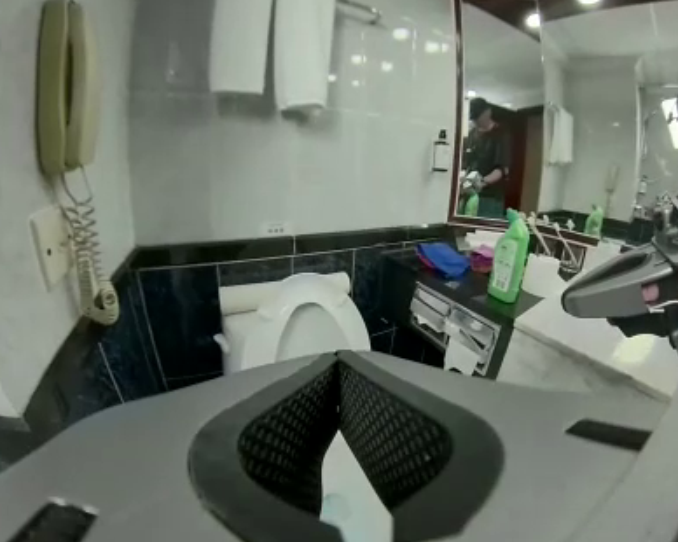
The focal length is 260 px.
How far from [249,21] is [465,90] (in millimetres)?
904

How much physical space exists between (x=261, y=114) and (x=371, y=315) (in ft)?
2.789

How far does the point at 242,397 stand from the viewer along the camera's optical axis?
0.080m

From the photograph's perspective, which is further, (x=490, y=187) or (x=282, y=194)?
(x=490, y=187)

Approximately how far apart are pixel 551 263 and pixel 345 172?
688mm

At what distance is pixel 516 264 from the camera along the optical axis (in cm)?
61.1

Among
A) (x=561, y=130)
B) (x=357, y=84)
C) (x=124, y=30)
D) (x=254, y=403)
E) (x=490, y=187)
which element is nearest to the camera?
(x=254, y=403)

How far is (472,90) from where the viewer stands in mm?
902

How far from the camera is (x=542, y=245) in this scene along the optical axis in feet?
3.039

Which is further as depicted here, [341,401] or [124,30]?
[124,30]

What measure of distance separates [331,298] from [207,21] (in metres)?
0.819

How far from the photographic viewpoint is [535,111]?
1.013 meters

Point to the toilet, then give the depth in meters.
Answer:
(287, 319), 0.634 meters

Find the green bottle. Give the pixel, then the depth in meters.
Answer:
(511, 259), 0.616 meters

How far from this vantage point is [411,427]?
7.4 centimetres

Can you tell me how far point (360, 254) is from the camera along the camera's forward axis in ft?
3.166

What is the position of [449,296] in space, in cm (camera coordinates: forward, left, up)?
(75.5, -32.4, -8.1)

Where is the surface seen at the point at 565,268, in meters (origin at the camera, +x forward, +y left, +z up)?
(0.858, -0.877, -0.024)

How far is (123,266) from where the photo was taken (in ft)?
1.687
